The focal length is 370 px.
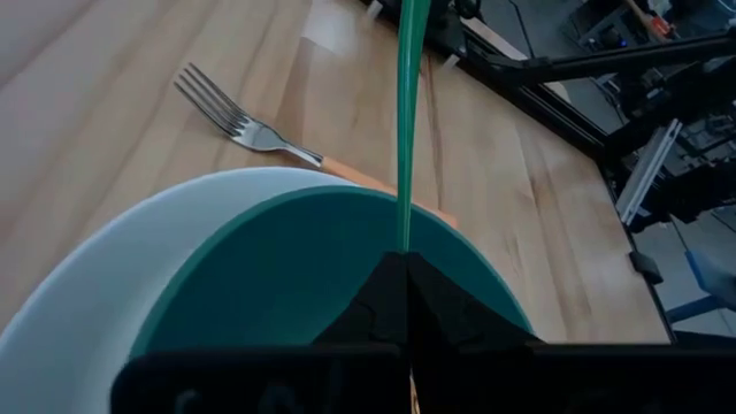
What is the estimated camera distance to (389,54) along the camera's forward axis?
382mm

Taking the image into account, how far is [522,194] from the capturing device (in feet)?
1.276

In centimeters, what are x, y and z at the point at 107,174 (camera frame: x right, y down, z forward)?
(-12.4, -1.7, 17.4)

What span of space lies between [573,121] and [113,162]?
0.593 m

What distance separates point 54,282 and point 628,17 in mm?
5765

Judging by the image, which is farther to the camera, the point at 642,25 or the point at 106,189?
the point at 642,25

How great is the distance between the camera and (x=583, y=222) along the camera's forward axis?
44.0cm

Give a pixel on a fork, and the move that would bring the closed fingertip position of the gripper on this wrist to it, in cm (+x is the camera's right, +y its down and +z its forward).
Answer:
(248, 121), offset (-8.7, -7.6, 12.6)

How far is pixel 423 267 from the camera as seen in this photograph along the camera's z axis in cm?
9.4

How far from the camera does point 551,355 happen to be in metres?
0.035

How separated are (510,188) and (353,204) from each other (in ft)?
0.924

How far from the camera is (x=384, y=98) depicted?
0.335 m

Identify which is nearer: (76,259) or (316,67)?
(76,259)

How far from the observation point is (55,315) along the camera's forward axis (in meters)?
0.120

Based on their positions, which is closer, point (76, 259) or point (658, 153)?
point (76, 259)

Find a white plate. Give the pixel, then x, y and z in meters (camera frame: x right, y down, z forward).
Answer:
(104, 286), at (-0.098, 0.028, 0.136)

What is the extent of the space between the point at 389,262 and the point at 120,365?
0.372 feet

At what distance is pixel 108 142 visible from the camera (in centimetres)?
18.1

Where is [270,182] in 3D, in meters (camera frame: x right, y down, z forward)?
(-0.052, -0.015, 0.195)
